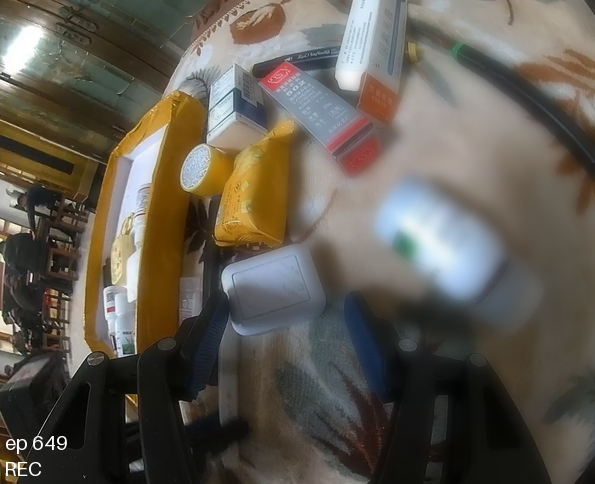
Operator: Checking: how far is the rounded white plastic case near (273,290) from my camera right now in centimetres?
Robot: 12.1
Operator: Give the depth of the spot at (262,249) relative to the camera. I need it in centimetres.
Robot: 16.3
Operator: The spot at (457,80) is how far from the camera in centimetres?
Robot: 10.9
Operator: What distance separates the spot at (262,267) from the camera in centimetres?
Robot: 12.4
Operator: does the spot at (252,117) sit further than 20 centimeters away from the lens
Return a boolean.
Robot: False
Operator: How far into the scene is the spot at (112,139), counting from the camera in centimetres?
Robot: 161.7
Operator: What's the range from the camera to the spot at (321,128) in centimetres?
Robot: 12.2
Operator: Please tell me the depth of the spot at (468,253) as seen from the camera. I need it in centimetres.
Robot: 7.6
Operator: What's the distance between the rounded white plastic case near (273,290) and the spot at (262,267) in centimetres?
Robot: 1.3
